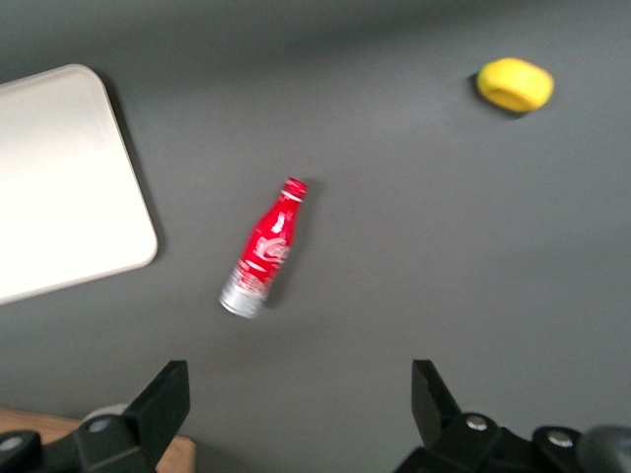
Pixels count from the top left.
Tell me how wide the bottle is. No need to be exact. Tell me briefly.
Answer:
About 0.05 m, judging by the image.
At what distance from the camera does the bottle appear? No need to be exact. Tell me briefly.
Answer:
It's 0.49 m away.
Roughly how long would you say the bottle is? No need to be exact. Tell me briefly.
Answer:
Approximately 0.19 m.
